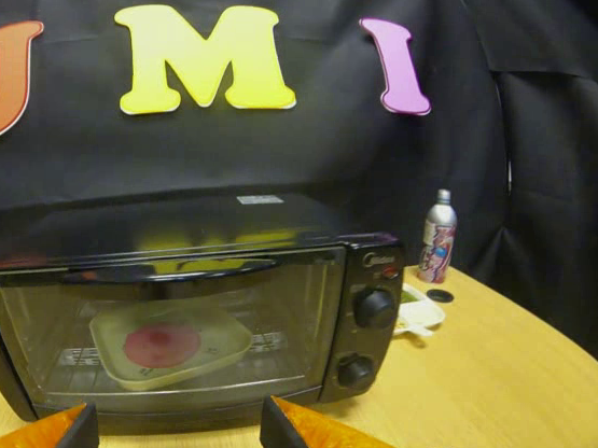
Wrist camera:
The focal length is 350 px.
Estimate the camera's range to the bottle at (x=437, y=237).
About 55.8 cm.

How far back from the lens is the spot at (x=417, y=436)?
I'd say 23.9 cm.

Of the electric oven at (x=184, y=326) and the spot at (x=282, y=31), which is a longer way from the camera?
The spot at (x=282, y=31) is the farther one.

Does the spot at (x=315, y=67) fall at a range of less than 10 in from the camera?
No

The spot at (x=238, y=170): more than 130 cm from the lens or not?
No

